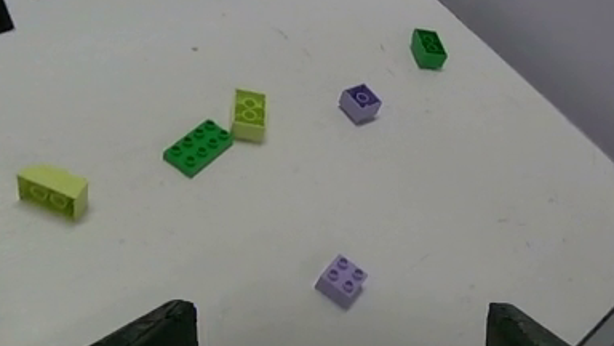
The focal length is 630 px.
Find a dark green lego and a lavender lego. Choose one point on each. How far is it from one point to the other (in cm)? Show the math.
Dark green lego: pixel (207, 141), depth ~ 58.5 cm
Lavender lego: pixel (342, 279), depth ~ 53.4 cm
Gap in the image plane ~ 17.9 cm
Depth gap = 58.5 - 53.4 = 5.1 cm
Straight-line distance = sqrt(gap in the image plane**2 + depth gap**2) = sqrt(17.9**2 + 5.1**2) = 18.6 cm
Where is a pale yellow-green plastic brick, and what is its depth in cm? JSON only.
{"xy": [47, 186], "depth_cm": 47.5}
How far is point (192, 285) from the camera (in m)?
0.505
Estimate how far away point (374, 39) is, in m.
0.780
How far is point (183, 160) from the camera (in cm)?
56.5
